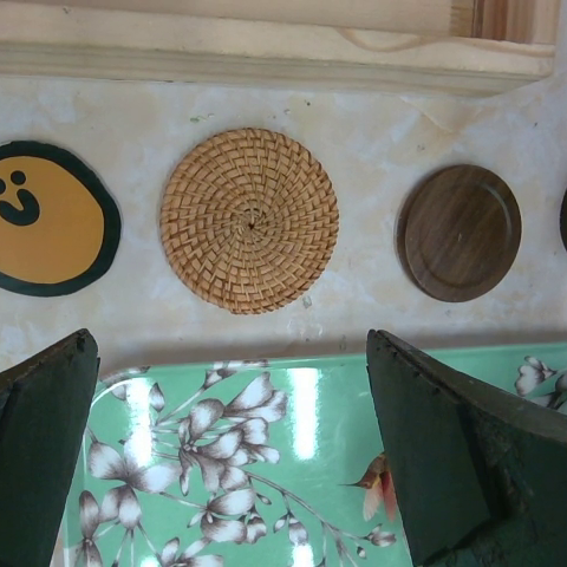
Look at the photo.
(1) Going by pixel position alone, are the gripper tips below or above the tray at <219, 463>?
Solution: Above.
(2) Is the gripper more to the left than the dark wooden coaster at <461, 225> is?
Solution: Yes.
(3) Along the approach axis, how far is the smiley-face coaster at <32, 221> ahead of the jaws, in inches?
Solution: 4.1 inches.
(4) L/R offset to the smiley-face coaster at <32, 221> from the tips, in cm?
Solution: 10.8 centimetres left.
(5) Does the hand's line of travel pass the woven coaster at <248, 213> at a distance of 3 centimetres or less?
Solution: No.
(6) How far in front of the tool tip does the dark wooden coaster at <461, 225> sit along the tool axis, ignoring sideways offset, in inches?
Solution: 5.6 inches.
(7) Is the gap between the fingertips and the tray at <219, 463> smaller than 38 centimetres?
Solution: Yes.
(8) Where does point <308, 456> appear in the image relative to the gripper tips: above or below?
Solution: Below.
